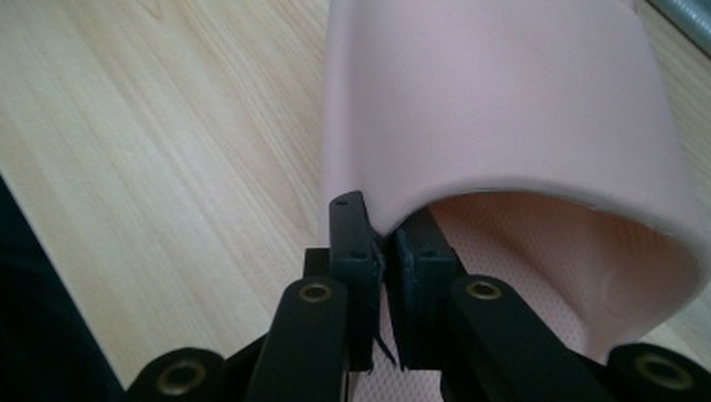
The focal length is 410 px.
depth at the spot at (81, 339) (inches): 10.2
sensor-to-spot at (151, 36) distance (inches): 8.6
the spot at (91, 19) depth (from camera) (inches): 8.8
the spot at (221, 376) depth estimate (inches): 2.1
